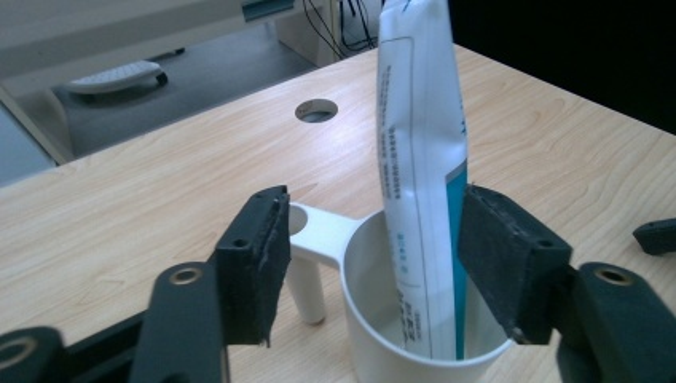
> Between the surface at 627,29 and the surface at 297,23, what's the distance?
~131.8 cm.
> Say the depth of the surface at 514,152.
~32.9 cm.
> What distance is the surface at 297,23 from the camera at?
~170.2 cm.
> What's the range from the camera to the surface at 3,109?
~101.4 cm.
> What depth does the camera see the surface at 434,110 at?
~13.0 cm.
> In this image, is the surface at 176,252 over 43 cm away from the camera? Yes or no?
No.
